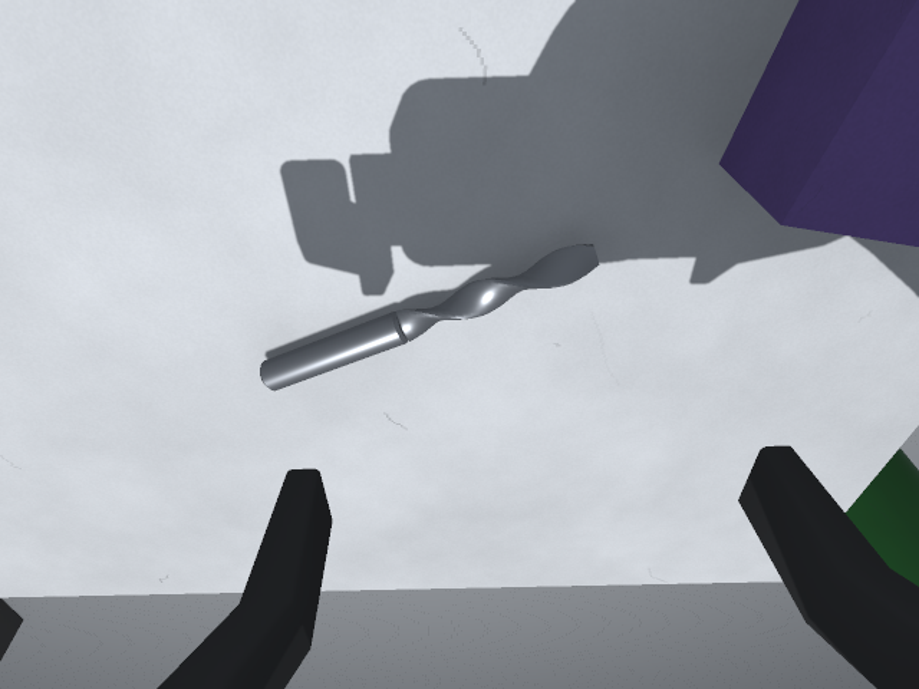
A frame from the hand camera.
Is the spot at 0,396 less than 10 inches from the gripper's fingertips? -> Yep
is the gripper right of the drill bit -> Yep
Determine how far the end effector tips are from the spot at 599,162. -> Around 2.9 inches
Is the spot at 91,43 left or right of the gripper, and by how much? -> Left: 3.3 inches
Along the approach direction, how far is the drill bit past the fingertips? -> Around 2.1 inches
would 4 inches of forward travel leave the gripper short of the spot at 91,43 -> Nope
